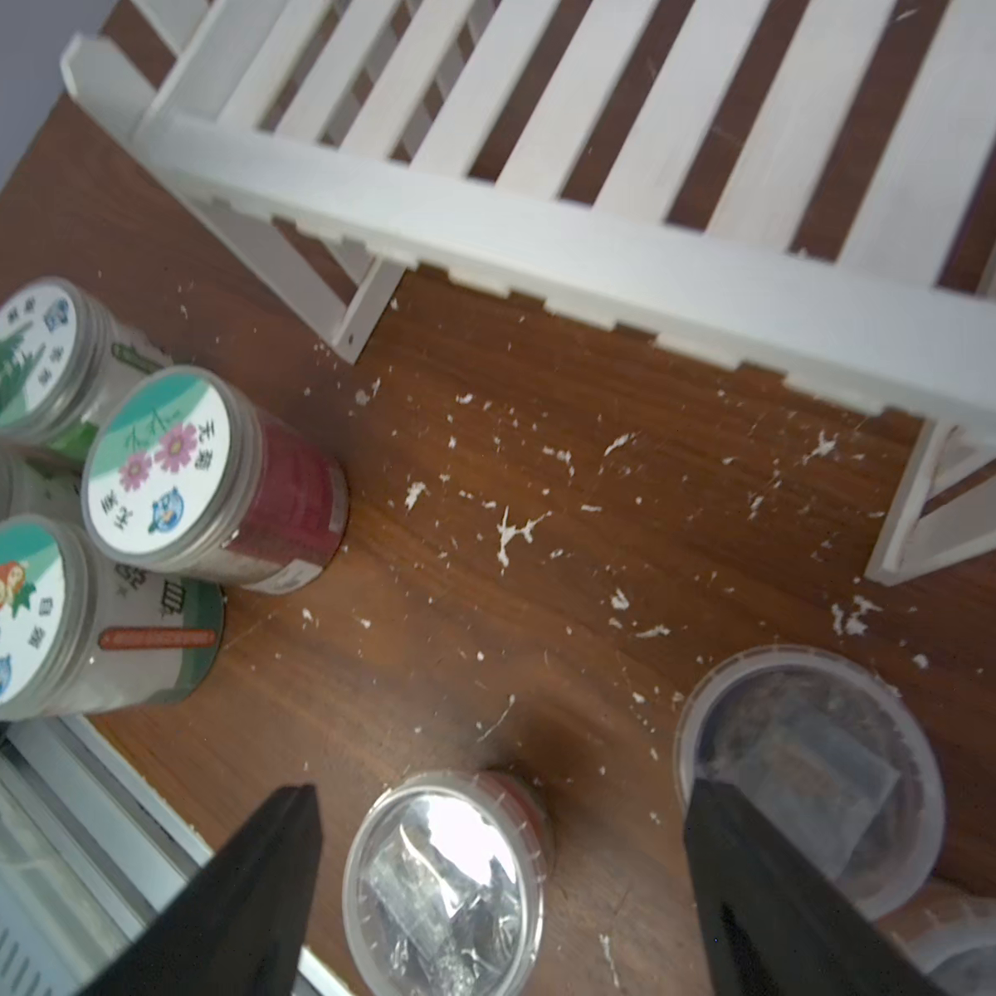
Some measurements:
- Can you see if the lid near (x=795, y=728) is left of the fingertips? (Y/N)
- N.
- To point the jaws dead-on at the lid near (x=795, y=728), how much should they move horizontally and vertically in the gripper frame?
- 91 mm to the right; 48 mm down.
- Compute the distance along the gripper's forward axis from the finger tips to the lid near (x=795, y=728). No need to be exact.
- 64 mm.
